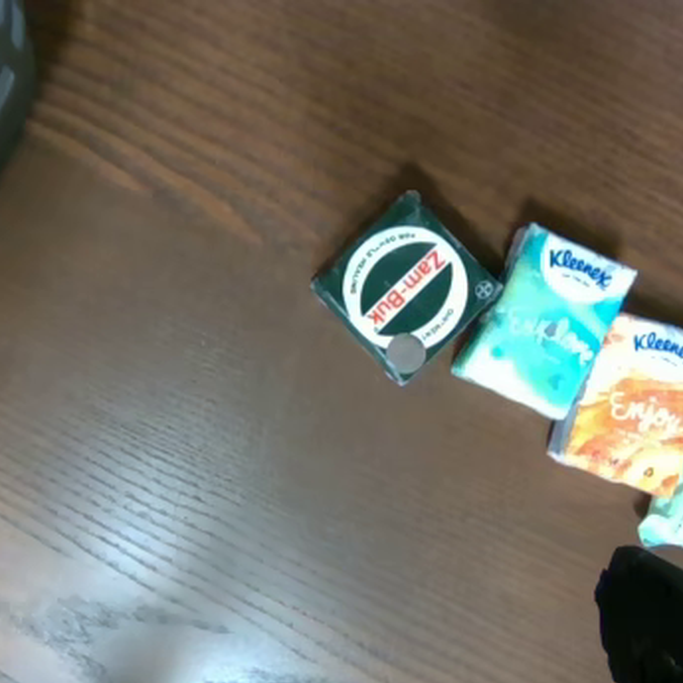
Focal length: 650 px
[request] Are my finger tips less than 6 in off from the teal tissue pack at <527, 357>?
[reply] No.
